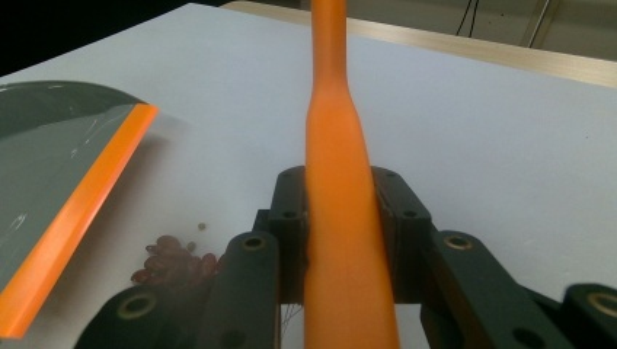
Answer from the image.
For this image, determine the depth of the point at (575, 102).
Around 25.3 centimeters

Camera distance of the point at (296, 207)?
Around 8.2 centimeters

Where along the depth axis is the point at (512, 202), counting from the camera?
Around 18.9 centimeters

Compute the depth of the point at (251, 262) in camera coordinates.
Around 6.5 centimeters

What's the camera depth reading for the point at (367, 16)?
Around 143.0 centimeters

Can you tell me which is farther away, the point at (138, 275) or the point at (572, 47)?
The point at (572, 47)

